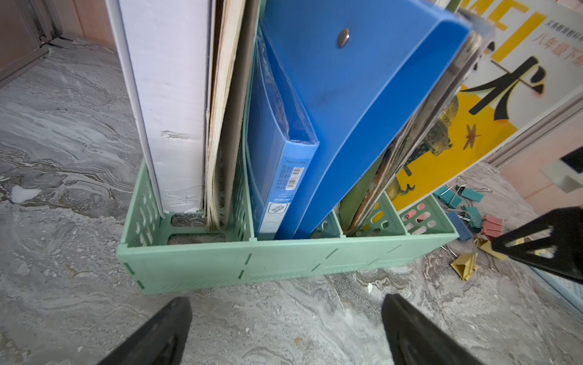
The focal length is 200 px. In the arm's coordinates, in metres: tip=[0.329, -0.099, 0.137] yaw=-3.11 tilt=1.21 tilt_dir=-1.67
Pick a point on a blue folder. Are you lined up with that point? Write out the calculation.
Blue folder: pixel (363, 85)
Spot straight below the gripper: (243, 339)
Error right in the picture ≈ 0.013 m
Error up in the picture ≈ 0.067 m
Picture right, in the arm's axes = (cos(yaw), sin(yaw)) = (cos(-3.11), sin(-3.11)) = (-1.000, -0.032)
Picture up, in the arm's axes = (-sin(yaw), cos(yaw)) = (0.032, -1.000)
Move = error right × picture right + error up × picture up = 0.013 × (-1.000, -0.032) + 0.067 × (0.032, -1.000) = (-0.011, -0.067) m
New position = tip + move = (0.329, -0.099) + (-0.011, -0.067) = (0.318, -0.166) m
Distance to move = √((-0.011)² + (-0.067)²) = 0.068 m
Lined up (within 0.02 m)? 0.068 ≥ 0.02, so no
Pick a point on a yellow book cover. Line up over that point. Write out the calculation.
Yellow book cover: pixel (525, 78)
Spot straight below the gripper: (243, 339)
Error right in the picture ≈ 0.192 m
Error up in the picture ≈ 0.160 m
Picture right, in the arm's axes = (cos(yaw), sin(yaw)) = (cos(-3.11), sin(-3.11)) = (-1.000, -0.032)
Picture up, in the arm's axes = (-sin(yaw), cos(yaw)) = (0.032, -1.000)
Move = error right × picture right + error up × picture up = 0.192 × (-1.000, -0.032) + 0.160 × (0.032, -1.000) = (-0.187, -0.166) m
New position = tip + move = (0.329, -0.099) + (-0.187, -0.166) = (0.142, -0.265) m
Distance to move = √((-0.187)² + (-0.166)²) = 0.250 m
Already lined up (within 0.02 m)? 0.250 ≥ 0.02, so no
